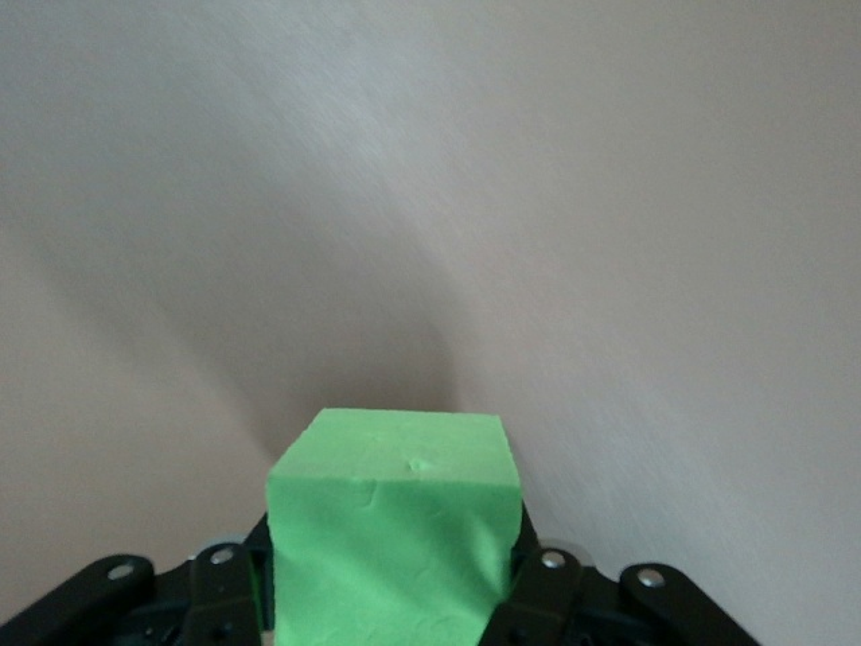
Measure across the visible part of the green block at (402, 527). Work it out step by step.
Physical span ~ 5.7 cm
Edge pixels: (269, 527), (518, 527)
Span in pixels = 518 - 269 = 249 px
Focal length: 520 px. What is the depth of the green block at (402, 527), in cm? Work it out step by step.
Depth = focal length * physical span / span in pixels = 520 * 5.7 / 249 = 11.9 cm
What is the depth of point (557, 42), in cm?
19.4
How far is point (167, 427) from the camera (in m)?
0.212
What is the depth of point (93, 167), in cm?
20.1
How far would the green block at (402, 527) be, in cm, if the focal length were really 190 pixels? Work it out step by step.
Depth = focal length * physical span / span in pixels = 190 * 5.7 / 249 = 4.3 cm
